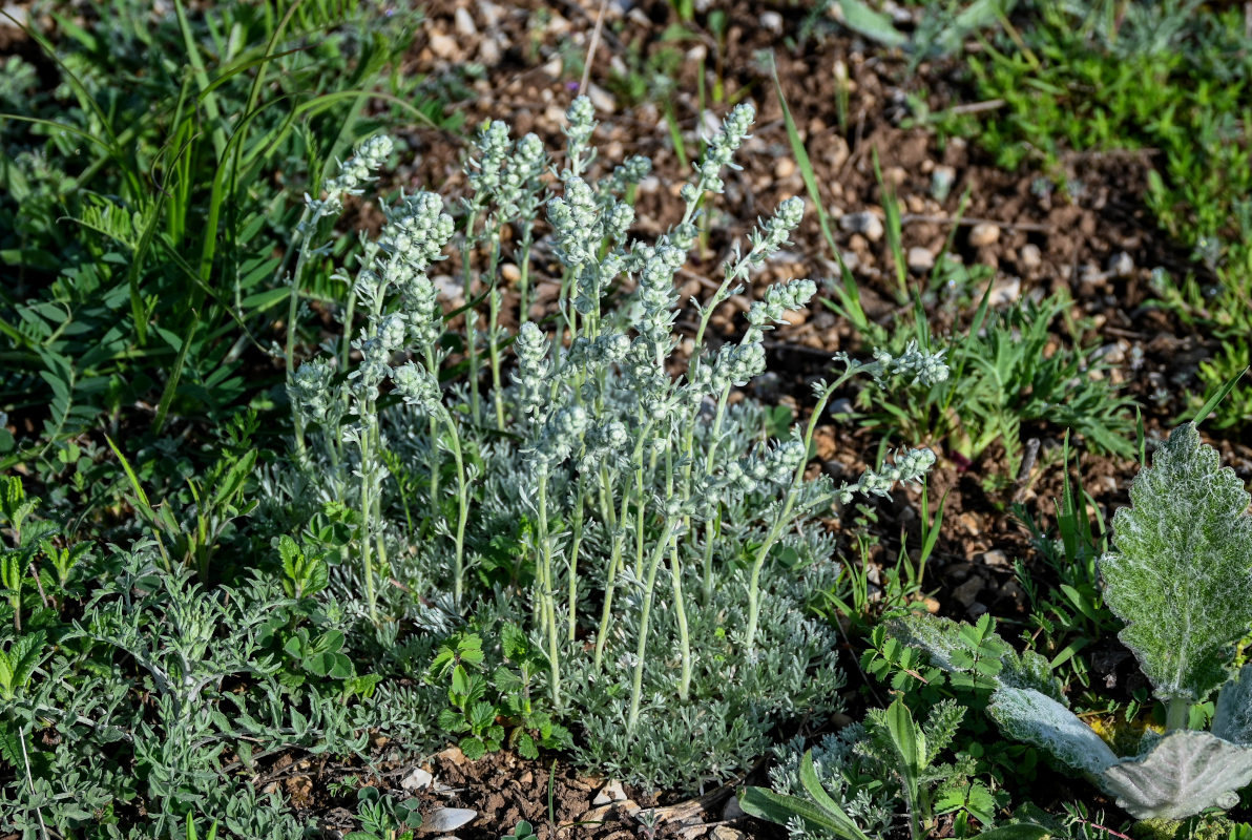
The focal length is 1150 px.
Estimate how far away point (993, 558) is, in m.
3.596
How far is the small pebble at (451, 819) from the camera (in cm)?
285.9
